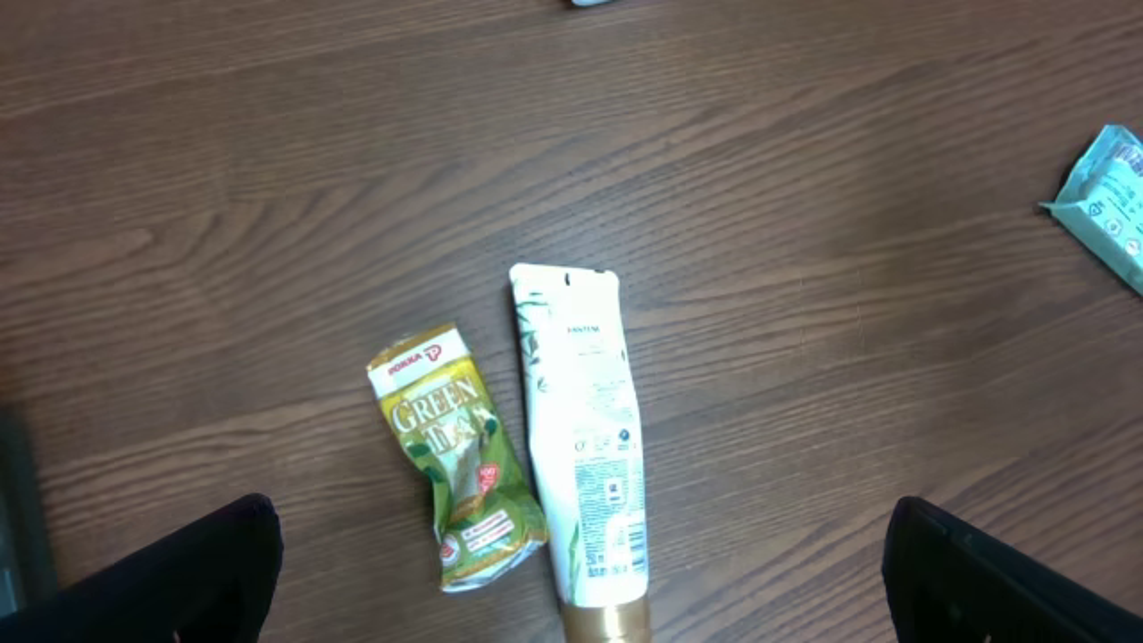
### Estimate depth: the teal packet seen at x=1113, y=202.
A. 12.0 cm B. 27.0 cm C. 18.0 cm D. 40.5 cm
D. 40.5 cm

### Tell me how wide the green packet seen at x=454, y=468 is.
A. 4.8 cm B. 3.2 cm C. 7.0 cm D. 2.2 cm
A. 4.8 cm

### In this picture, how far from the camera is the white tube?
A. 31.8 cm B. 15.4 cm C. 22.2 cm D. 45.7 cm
A. 31.8 cm

